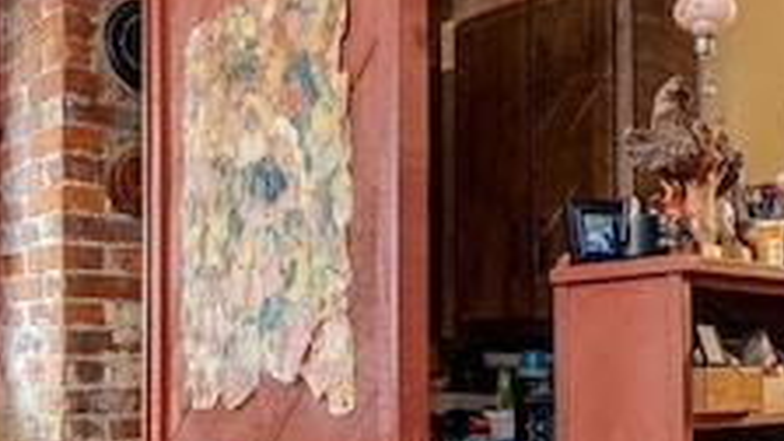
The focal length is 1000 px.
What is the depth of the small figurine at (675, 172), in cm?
200.4
